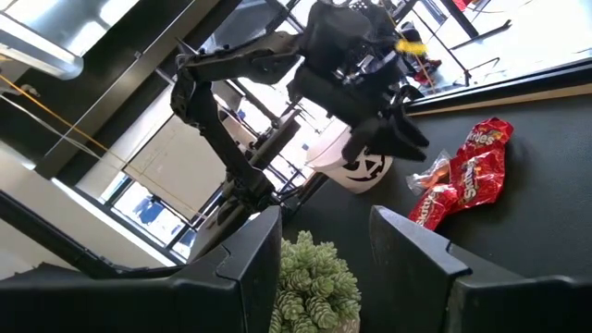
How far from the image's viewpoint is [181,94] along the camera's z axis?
1.791 ft

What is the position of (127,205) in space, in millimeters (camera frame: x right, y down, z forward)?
(-1995, 444, 3426)

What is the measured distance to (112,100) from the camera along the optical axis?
332.4cm

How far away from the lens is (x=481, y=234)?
0.30 m

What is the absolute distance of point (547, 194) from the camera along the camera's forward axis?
0.27 m

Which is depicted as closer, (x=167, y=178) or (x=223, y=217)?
(x=223, y=217)

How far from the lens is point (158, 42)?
10.998ft

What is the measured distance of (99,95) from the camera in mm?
3296

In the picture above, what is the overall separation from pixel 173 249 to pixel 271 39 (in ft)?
11.83

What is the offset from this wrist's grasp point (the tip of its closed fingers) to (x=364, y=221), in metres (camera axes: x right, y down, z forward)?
(0.094, 0.070, 0.381)

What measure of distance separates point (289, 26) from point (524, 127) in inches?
142.91

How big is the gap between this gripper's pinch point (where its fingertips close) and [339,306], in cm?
21.5

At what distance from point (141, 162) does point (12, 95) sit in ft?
5.10

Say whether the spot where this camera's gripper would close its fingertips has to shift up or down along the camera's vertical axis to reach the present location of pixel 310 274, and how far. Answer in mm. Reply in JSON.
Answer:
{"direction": "down", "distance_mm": 88}

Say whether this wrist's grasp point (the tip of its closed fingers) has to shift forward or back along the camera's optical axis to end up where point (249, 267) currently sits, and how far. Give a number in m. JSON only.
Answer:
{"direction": "back", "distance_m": 0.045}

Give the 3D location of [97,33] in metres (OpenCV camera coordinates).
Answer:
(-2.113, -1.384, 3.087)

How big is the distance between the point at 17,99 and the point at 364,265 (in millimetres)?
4216

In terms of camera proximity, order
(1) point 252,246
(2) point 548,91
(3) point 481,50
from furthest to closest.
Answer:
(3) point 481,50 > (2) point 548,91 > (1) point 252,246

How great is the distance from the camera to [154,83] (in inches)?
133.94

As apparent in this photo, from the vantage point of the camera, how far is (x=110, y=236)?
10.677 feet

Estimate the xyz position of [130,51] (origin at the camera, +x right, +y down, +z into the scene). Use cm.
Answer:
(-189.2, -128.7, 331.3)

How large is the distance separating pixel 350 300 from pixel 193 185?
3115mm

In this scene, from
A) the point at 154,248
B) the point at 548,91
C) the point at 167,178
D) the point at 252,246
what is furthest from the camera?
the point at 154,248

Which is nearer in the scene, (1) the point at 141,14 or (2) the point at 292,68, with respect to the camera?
(2) the point at 292,68

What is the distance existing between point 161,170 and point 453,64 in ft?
10.35

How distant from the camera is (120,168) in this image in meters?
3.19

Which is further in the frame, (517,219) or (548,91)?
(548,91)
